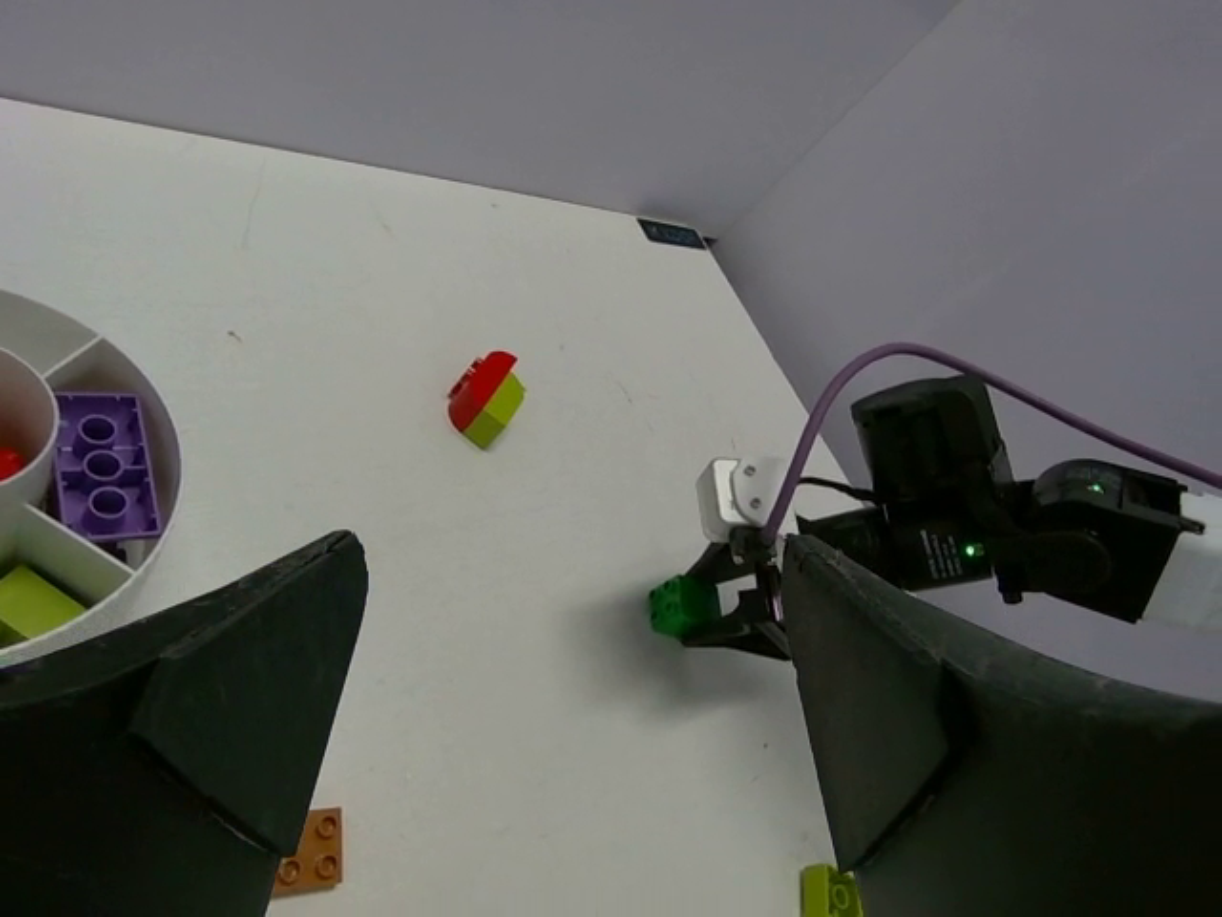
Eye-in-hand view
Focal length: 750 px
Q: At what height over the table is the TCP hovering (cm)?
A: 26.9 centimetres
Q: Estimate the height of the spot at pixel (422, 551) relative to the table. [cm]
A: 0.0 centimetres
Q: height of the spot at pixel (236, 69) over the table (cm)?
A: 5.5 centimetres
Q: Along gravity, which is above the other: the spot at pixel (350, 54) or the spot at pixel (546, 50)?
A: The spot at pixel (546, 50)
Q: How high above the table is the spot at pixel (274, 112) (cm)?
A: 3.0 centimetres
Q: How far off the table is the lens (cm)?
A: 37.8 centimetres
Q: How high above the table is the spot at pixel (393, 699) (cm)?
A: 0.0 centimetres
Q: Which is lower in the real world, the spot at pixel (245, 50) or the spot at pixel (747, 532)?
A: The spot at pixel (245, 50)
